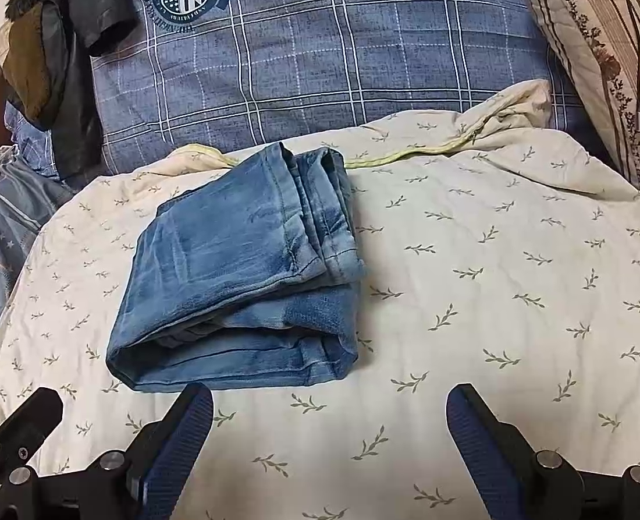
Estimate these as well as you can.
the spot at x=519, y=297 depth (from camera) (millimeters)	250
depth at the spot at x=142, y=469 (millimeters)	66
the spot at x=243, y=503 to the spot at x=519, y=297 straight line (millimeters)	254
measured depth of the spot at x=443, y=497 (millimeters)	170
farther from camera (the spot at x=243, y=503 vs the spot at x=446, y=354)	spot at x=446, y=354
